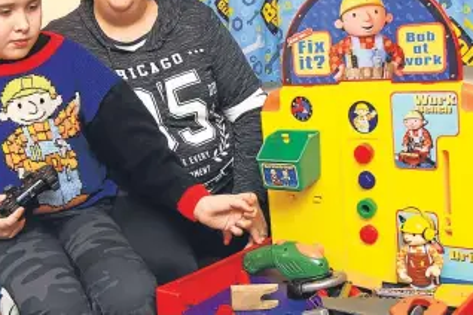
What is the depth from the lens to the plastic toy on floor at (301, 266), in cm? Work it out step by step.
Edge pixels: (257, 247), (334, 289)
Actual span parallel to the image plane ≈ 15.0 cm
Span in the image = √((334 - 257)² + (289 - 247)²) = 88 px
Focal length ≈ 710 px
Distance from the camera = focal length · actual span / span in the image = 710 · 15.0 / 88 = 121.0 cm
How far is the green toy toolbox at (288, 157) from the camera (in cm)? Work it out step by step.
Edge pixels: (257, 160), (320, 160)
Actual span parallel to the image plane ≈ 11.4 cm
Span in the image = 320 - 257 = 63 px
Distance from the camera = focal length · actual span / span in the image = 710 · 11.4 / 63 = 128.5 cm
